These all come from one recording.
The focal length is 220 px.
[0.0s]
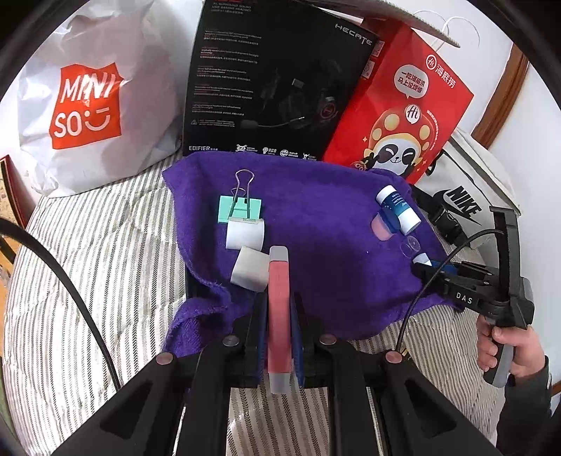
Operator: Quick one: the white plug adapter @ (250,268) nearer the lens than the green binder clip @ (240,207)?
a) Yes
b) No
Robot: a
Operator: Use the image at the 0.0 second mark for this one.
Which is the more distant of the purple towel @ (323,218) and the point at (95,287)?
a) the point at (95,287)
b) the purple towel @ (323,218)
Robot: b
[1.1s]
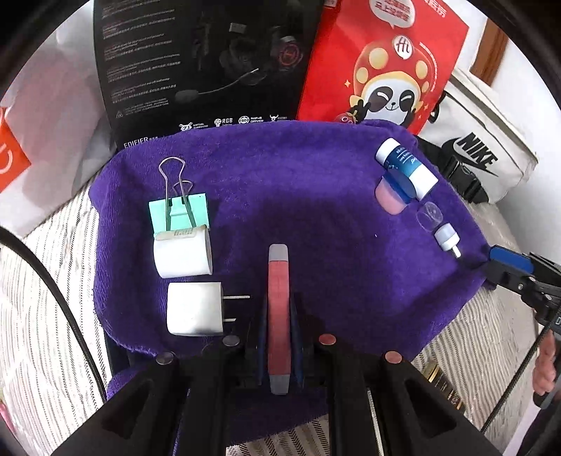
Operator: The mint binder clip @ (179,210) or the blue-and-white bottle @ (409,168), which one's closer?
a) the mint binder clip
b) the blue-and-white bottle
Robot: a
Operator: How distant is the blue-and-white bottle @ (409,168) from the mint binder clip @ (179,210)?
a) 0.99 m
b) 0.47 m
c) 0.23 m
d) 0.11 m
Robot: c
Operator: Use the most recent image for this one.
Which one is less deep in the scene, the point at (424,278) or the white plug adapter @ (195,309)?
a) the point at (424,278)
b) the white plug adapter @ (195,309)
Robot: b
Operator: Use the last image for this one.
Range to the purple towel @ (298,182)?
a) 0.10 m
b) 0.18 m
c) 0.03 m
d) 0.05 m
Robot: b
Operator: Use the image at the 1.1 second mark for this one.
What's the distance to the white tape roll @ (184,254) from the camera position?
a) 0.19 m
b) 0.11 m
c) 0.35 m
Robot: b
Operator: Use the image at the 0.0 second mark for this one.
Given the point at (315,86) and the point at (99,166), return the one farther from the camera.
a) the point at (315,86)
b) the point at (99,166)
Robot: a
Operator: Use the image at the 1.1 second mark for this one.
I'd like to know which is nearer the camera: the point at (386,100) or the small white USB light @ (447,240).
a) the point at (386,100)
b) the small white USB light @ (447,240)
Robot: b
